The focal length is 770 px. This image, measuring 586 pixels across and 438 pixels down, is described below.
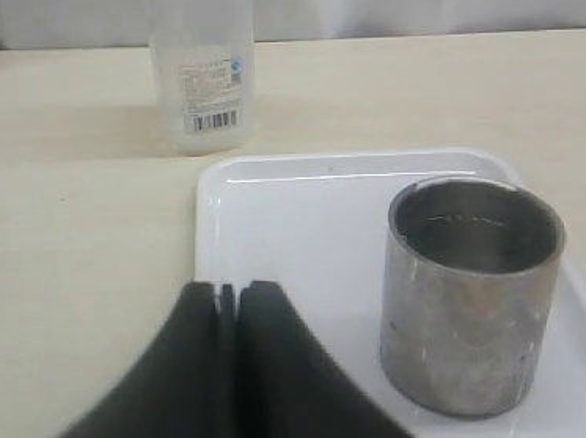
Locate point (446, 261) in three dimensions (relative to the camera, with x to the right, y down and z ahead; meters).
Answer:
(0.072, 0.020, 0.373)

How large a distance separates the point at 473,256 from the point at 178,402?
0.305m

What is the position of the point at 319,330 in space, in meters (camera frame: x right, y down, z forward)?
(0.013, 0.055, 0.387)

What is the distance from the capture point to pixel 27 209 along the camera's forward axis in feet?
1.555

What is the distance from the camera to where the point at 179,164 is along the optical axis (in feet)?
1.694

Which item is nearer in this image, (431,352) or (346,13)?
(431,352)

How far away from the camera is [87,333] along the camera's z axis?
0.386m

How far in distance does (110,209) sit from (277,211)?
0.104 meters

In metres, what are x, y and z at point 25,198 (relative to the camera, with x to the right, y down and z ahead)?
(-0.170, -0.013, 0.484)

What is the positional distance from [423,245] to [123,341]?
15.2 centimetres

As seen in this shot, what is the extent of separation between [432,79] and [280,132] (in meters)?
0.147

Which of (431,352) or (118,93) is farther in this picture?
(118,93)

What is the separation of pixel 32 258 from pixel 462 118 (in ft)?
1.035

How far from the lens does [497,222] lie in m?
0.359

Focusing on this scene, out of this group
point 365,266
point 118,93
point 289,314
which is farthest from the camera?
point 118,93

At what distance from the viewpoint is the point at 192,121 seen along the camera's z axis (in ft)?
1.671

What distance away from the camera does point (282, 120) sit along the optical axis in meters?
0.566

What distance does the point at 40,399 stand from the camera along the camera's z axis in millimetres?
351

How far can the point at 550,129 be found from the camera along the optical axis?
1.809ft

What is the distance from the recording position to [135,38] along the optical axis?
2.211 ft

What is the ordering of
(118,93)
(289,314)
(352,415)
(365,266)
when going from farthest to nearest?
1. (118,93)
2. (365,266)
3. (289,314)
4. (352,415)

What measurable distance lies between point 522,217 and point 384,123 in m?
0.226

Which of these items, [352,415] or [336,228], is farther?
[336,228]
